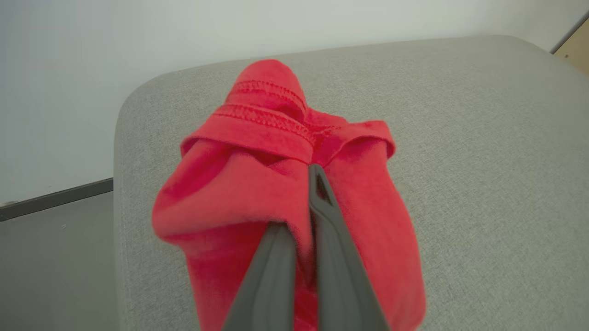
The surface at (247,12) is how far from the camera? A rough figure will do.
The surface at (247,12) sits about 30 cm away.
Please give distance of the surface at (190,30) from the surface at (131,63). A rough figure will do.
About 11 cm apart.
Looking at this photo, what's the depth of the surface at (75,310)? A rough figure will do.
40 cm.
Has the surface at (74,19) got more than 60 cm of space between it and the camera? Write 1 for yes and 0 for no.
0
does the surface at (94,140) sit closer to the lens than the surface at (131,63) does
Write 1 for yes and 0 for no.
0
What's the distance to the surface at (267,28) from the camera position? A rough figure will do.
32 cm from the camera.
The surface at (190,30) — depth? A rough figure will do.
It's roughly 31 cm from the lens.
